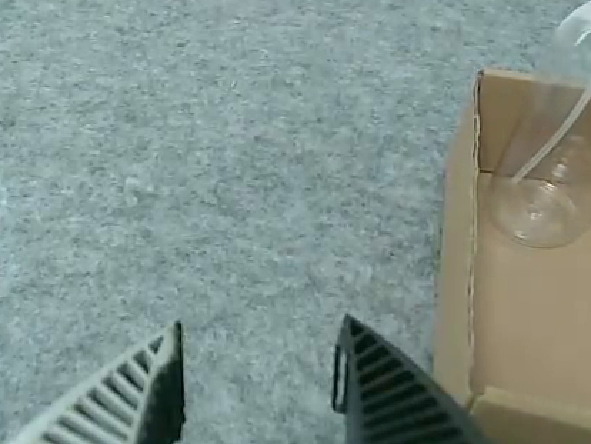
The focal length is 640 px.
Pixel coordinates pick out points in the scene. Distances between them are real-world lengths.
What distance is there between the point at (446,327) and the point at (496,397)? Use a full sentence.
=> The Euclidean distance from the point at (446,327) to the point at (496,397) measures 4.3 centimetres.
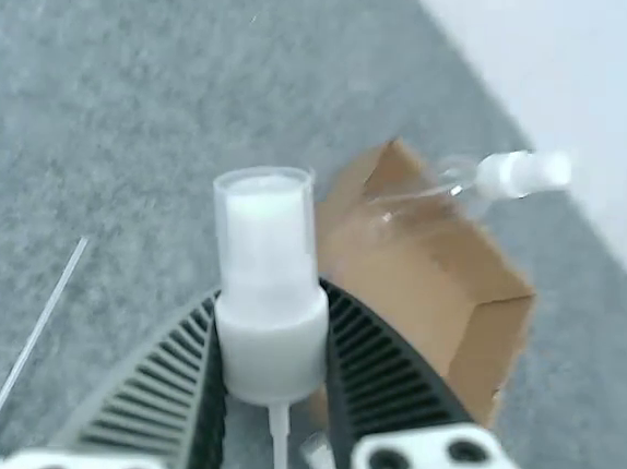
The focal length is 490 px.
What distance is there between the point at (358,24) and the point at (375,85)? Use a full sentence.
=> The Euclidean distance from the point at (358,24) to the point at (375,85) measures 4.5 centimetres.
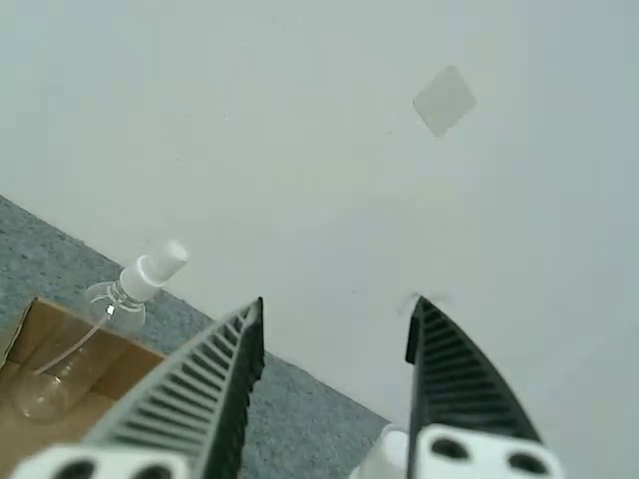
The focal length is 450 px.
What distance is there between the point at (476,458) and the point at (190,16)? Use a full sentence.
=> The Euclidean distance from the point at (476,458) to the point at (190,16) measures 45.6 centimetres.
